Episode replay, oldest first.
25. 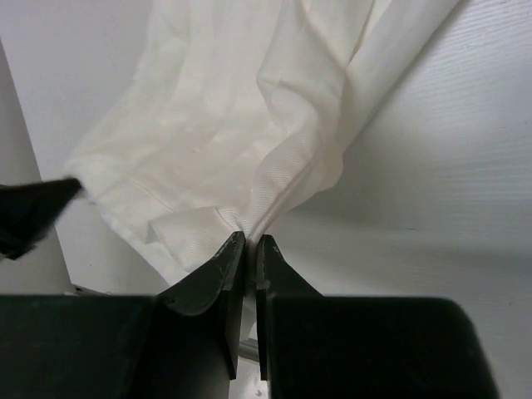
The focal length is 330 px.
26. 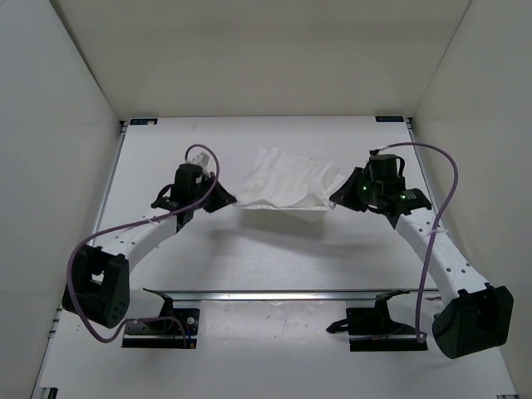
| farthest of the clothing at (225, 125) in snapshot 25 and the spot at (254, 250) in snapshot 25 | clothing at (225, 125) in snapshot 25 |
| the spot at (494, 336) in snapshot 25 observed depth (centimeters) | 25.4 |
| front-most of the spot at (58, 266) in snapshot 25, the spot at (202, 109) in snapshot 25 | spot at (202, 109) in snapshot 25 |
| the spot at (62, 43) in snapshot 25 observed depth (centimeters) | 52.7 |
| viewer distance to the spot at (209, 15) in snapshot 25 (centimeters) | 29.2 |
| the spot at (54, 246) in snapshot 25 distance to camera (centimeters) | 76.7 |
